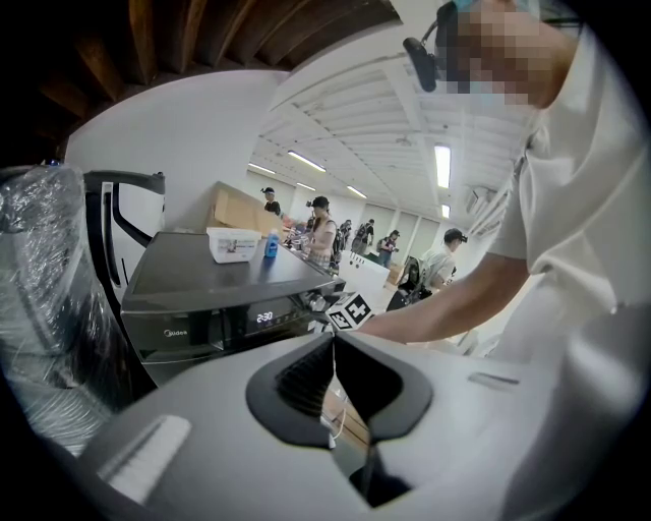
(1) For point (x=297, y=193) and point (x=391, y=219), whose distance to the camera is larger?
Solution: point (x=297, y=193)
(2) distance camera point (x=412, y=190)
Solution: about 3.69 meters
(3) Which has more distance from the camera: point (x=359, y=264) or point (x=397, y=148)?
Solution: point (x=359, y=264)
(4) Looking at this photo, what's the depth of point (x=382, y=154)?
Solution: about 2.59 meters
(5) Say how far point (x=297, y=193) is from point (x=412, y=190).
Solution: about 3.88 meters
(6) For this image, determine the depth of point (x=393, y=152).
Solution: about 2.39 meters
